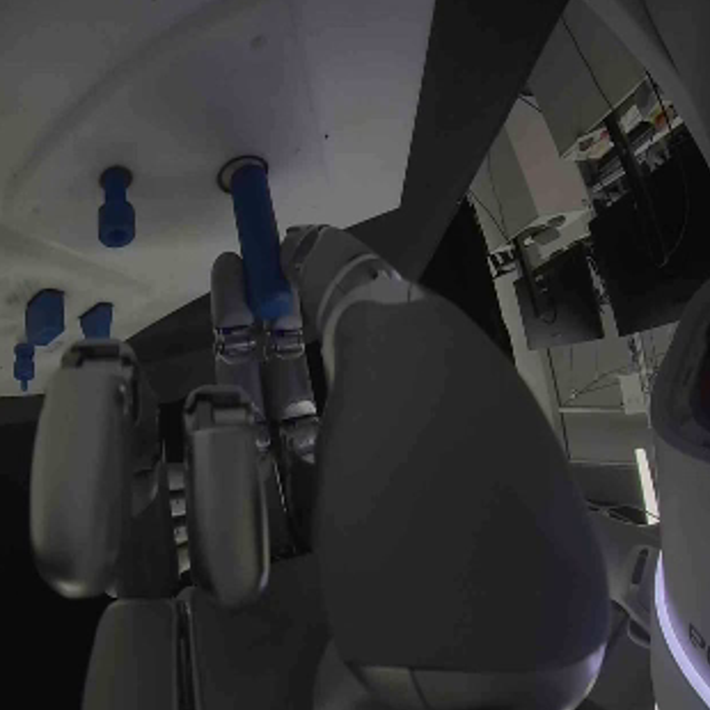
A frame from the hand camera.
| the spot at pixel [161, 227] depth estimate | 12.4 cm. |
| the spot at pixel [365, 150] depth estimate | 14.7 cm. |
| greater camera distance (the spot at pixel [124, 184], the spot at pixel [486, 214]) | The spot at pixel [486, 214]. |
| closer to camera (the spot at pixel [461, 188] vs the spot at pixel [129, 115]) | The spot at pixel [129, 115]. |
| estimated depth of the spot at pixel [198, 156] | 9.7 cm. |
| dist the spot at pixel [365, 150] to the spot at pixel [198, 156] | 8.4 cm. |
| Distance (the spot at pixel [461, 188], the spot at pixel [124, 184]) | 23.7 cm. |
